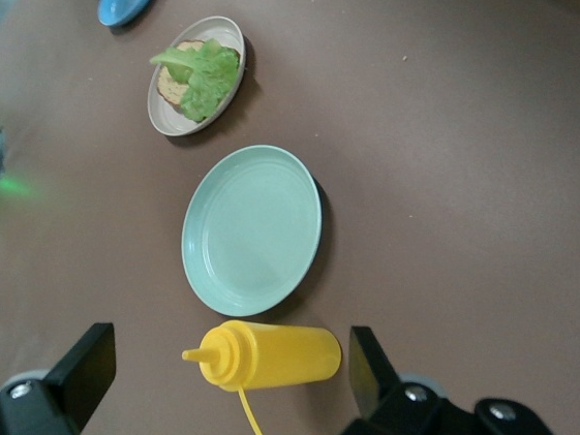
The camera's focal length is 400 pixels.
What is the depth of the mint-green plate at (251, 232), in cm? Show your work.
Physical size ≈ 19.5 cm
Edge pixels: (213, 308), (290, 153)
Size in pixels = √((290 - 213)² + (308 - 153)²) = 173 px
Distance from the camera = focal length × physical size / size in pixels = 400 × 19.5 / 173 = 45.1 cm
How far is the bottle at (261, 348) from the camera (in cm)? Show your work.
Physical size ≈ 4.3 cm
Edge pixels: (261, 324), (261, 387)
Size in pixels = 387 - 324 = 63 px
Distance from the camera = focal length × physical size / size in pixels = 400 × 4.3 / 63 = 27.3 cm
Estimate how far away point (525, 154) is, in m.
0.34
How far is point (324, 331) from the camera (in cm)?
38.1
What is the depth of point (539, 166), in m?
0.33
